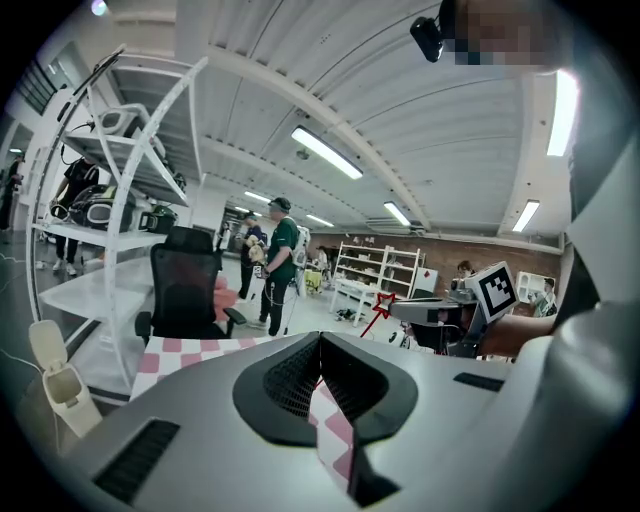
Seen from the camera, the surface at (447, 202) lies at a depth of 247.2cm.
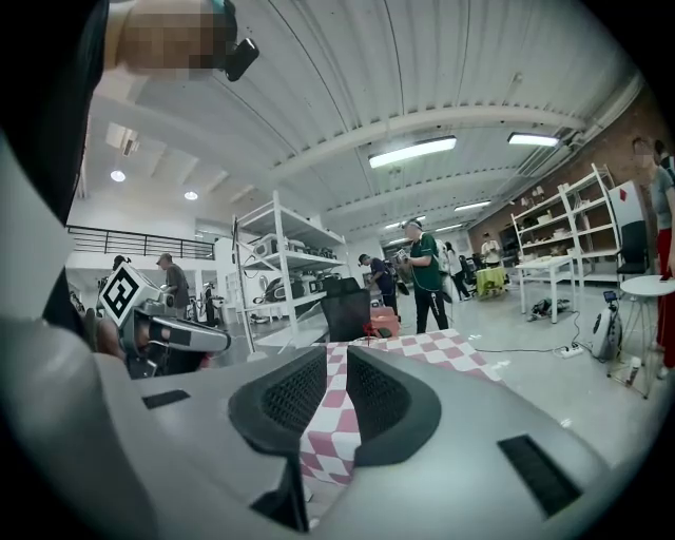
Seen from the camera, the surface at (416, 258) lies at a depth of 168.0cm.
